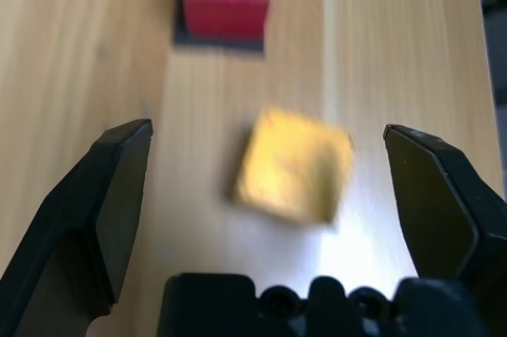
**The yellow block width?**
1.6 in

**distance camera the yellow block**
6.3 in

